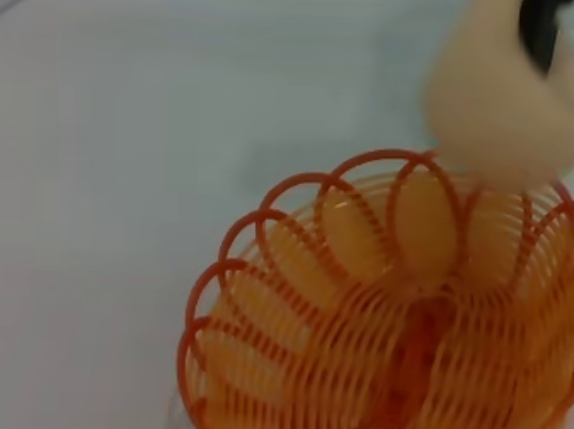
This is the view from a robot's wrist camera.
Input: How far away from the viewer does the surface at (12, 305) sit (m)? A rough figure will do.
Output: 0.45m
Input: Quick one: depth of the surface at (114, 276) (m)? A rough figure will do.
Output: 0.46m
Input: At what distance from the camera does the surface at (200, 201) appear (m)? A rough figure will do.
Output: 0.51m
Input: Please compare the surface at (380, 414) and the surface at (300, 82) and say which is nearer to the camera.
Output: The surface at (380, 414)
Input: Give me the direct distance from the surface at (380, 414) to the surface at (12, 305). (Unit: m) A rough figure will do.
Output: 0.17m
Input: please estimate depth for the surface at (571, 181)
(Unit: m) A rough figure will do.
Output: 0.50m
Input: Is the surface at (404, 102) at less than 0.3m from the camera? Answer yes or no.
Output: No
